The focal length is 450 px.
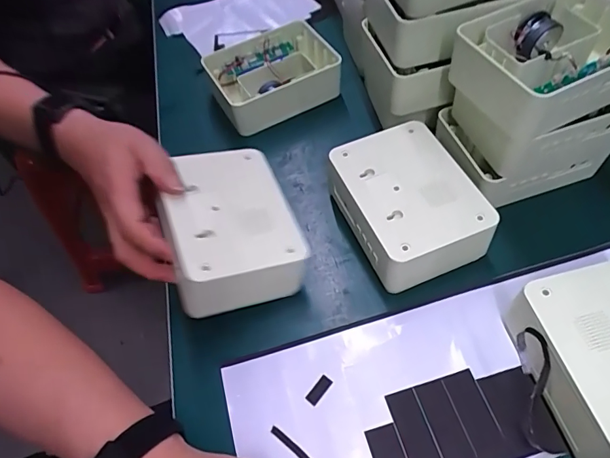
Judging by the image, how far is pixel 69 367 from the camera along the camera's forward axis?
0.322 meters

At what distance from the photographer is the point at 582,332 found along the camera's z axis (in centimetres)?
32.3

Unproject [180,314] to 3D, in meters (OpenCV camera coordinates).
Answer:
(-0.108, 0.074, 0.391)

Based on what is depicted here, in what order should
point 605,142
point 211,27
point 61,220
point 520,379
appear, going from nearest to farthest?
point 520,379 < point 605,142 < point 211,27 < point 61,220

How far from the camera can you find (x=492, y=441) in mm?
336

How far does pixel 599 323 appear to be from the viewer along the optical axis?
325 millimetres

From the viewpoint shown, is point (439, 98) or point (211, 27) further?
point (211, 27)

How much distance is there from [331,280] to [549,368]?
0.186 meters

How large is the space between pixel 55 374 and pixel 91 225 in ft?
2.632

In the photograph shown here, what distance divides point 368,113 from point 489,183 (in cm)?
21.7

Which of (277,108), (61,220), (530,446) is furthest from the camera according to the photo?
(61,220)

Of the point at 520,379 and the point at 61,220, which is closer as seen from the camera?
the point at 520,379

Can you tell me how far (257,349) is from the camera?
1.263 feet

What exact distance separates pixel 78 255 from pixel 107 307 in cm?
17.6

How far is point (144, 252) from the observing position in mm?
376

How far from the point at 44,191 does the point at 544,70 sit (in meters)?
1.005

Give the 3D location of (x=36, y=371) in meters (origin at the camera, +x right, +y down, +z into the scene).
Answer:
(-0.185, 0.099, 0.312)

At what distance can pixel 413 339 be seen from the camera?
382 millimetres

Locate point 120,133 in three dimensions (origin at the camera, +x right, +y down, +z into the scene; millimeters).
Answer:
(-164, -85, 402)

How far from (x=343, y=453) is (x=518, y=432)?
0.427 feet

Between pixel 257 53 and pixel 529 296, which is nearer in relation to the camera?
pixel 529 296

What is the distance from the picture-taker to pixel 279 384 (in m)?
0.370

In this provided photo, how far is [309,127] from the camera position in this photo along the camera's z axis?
1.802 feet
